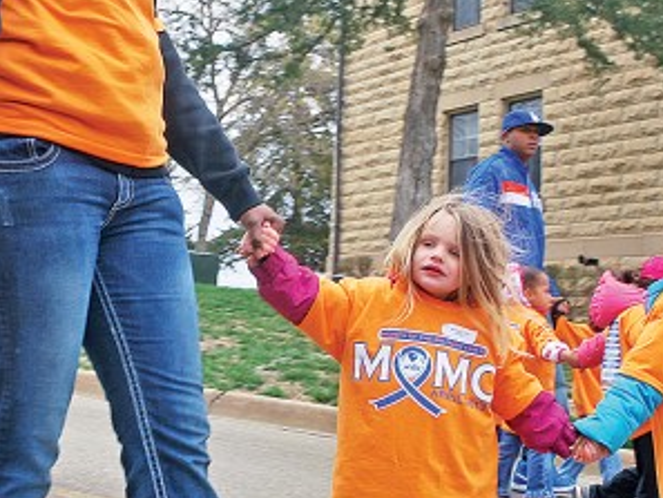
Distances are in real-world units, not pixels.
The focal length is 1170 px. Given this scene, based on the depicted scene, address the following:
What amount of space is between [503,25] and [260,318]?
344 inches

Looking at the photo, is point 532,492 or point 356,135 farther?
point 356,135

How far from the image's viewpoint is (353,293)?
3477mm

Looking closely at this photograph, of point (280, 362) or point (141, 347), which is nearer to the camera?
point (141, 347)

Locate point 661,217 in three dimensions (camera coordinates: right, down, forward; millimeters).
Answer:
(5228, -506, 19043)

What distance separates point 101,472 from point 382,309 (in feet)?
11.3

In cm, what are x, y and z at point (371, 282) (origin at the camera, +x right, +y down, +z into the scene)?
(12, 10, 355)

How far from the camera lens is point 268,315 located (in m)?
16.2

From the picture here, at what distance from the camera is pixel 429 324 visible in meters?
3.38

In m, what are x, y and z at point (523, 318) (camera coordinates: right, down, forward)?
(0.90, 0.33, 5.65)

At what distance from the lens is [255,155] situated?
41.9 meters

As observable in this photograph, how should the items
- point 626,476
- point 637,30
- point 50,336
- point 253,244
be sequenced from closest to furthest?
1. point 50,336
2. point 253,244
3. point 626,476
4. point 637,30

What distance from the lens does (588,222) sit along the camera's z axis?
20.0 metres

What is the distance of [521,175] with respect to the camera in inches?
300

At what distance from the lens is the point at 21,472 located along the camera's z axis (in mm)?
2479

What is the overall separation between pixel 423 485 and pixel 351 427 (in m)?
0.26

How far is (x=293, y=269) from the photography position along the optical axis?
11.0 ft

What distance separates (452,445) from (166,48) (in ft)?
4.34

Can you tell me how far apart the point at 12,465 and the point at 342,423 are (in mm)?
1154

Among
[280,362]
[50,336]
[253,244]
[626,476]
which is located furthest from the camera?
[280,362]

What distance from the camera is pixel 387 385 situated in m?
3.32

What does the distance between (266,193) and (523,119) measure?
34870mm
